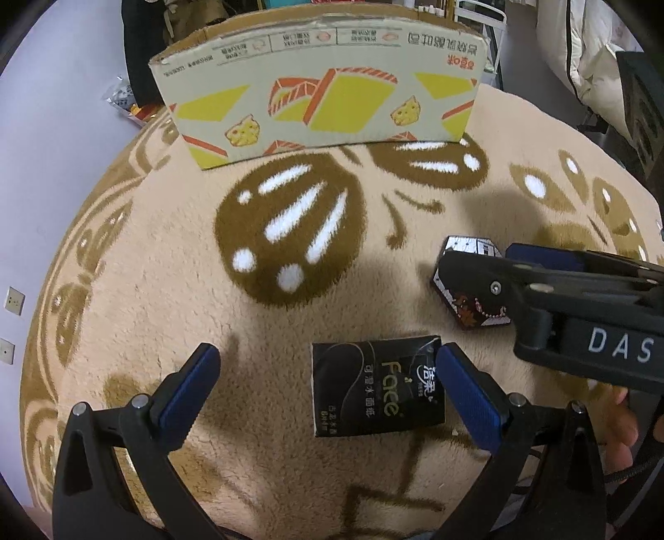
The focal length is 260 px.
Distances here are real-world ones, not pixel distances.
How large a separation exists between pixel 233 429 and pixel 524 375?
0.602ft

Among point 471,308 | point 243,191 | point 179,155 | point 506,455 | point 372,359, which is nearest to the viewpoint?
point 506,455

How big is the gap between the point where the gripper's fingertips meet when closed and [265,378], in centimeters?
4.3

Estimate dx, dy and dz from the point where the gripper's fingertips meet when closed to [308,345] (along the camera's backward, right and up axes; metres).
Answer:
(-0.009, -0.011, -0.007)

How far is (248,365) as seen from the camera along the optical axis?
136 millimetres

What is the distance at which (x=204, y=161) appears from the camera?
184 millimetres

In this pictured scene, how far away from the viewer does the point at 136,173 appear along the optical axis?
23.7 centimetres

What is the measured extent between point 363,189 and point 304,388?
140 millimetres

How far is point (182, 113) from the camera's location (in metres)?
0.136

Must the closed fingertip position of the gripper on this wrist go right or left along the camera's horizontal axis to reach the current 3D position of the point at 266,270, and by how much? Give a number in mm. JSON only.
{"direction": "left", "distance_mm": 39}

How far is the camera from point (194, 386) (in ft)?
0.264

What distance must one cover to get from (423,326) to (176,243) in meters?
0.181

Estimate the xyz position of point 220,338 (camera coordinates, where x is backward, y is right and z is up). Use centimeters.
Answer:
(-14.2, -6.6, -4.1)

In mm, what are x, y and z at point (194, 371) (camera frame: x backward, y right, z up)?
(-83, -51, -39)

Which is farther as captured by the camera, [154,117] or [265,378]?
[154,117]

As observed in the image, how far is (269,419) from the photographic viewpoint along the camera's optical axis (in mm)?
123

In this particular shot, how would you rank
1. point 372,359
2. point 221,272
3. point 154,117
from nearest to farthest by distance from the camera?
point 372,359 → point 221,272 → point 154,117

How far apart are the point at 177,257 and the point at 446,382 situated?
18.5 cm

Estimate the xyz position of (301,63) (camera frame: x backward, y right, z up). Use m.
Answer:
(-0.124, -0.017, 0.133)

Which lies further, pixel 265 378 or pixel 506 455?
pixel 265 378

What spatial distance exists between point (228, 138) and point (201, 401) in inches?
7.04

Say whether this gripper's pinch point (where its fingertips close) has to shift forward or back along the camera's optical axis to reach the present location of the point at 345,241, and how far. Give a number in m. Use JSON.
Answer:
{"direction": "forward", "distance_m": 0.034}

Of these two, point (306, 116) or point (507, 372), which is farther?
point (306, 116)

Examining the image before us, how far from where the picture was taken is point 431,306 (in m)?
0.144

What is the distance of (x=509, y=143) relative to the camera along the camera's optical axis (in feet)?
0.674

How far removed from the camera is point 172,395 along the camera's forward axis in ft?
0.220

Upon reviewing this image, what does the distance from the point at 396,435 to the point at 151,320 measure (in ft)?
0.569
